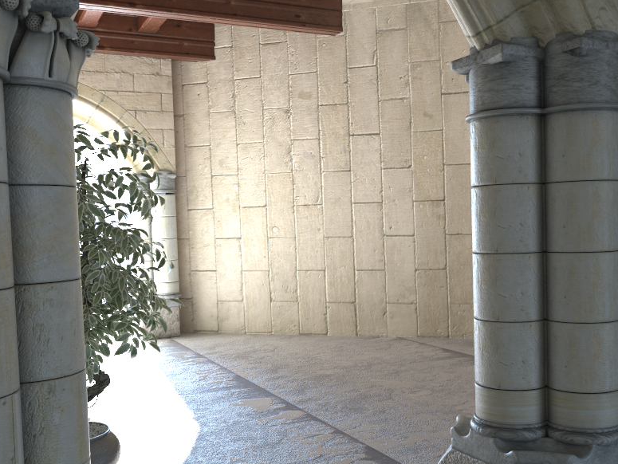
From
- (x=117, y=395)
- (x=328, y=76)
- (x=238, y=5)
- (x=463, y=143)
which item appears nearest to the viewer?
(x=117, y=395)

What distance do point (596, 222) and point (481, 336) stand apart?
538mm

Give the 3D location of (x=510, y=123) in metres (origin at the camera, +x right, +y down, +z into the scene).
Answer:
(0.67, -0.36, 2.33)

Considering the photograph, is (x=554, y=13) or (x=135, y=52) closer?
(x=554, y=13)

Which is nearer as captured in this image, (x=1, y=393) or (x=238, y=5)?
(x=1, y=393)

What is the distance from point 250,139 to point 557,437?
5.67 meters

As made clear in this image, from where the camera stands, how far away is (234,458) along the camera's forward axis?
3.54 m

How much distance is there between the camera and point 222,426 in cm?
412

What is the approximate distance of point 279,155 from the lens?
24.4 feet

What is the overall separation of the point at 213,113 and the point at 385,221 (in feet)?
7.27

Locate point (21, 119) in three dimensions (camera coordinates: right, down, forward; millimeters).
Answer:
(-664, -260, 1673)

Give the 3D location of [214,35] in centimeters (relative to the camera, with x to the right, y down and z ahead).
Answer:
(-99, -208, 764)

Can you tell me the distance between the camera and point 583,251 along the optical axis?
7.42 feet

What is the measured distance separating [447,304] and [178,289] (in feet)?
9.40

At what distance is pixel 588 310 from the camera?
2260 mm

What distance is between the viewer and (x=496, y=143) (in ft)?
7.71

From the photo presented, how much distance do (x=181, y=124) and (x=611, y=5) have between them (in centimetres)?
600

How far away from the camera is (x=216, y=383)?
5277 mm

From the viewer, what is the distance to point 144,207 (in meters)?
2.95

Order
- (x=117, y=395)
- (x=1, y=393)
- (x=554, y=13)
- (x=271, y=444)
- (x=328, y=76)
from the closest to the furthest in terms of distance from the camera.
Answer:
(x=1, y=393), (x=554, y=13), (x=271, y=444), (x=117, y=395), (x=328, y=76)

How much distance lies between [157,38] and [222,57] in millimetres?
682

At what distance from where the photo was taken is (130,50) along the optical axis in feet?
23.8

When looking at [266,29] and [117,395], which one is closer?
[117,395]
